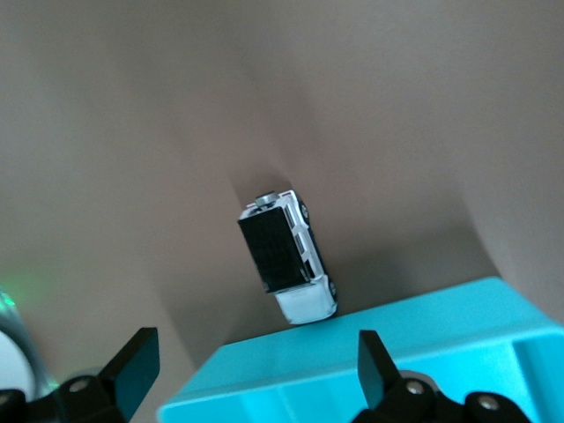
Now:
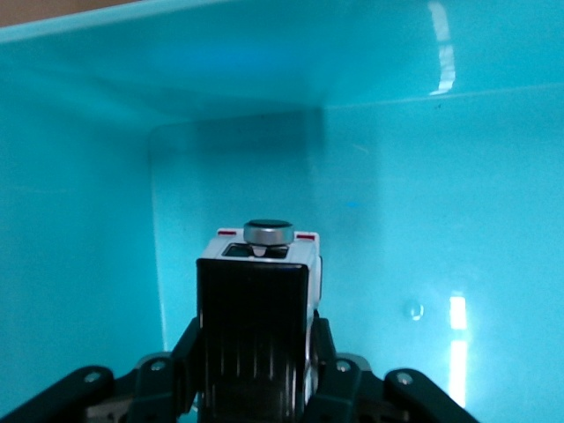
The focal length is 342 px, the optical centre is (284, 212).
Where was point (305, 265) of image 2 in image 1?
moved
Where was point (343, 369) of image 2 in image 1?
on the gripper
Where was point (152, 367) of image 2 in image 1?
on the gripper
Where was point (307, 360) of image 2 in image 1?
moved
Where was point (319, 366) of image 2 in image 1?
on the gripper
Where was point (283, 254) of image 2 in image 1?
moved
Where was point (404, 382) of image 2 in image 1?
on the gripper
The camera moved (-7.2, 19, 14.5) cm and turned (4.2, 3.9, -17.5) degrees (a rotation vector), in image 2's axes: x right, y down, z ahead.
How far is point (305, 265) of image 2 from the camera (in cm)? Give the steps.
In image 1: it moved, so can't triangulate
Depth by eye ≈ 13.0 cm
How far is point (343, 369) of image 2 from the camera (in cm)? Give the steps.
In image 1: it moves with the camera, so can't triangulate
Depth by eye ≈ 11.3 cm
